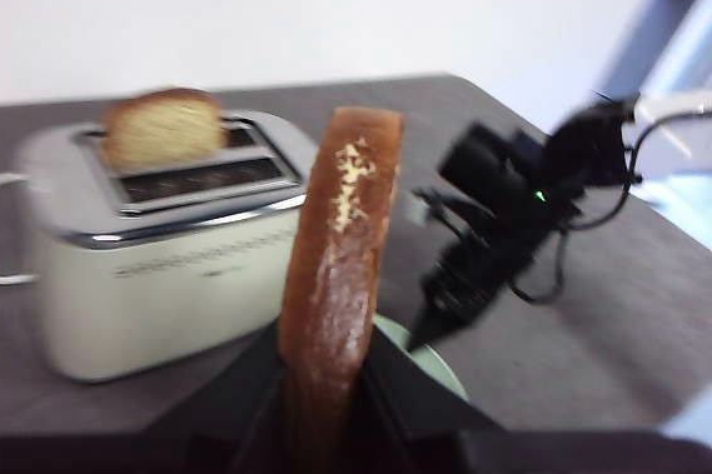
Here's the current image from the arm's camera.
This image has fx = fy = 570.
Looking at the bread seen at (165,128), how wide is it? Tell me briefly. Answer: I'd estimate 0.060 meters.
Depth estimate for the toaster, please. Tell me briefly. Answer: That's 0.425 meters.
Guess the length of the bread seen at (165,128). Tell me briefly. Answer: Roughly 0.098 meters.
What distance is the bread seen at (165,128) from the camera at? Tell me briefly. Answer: Looks like 0.478 meters.
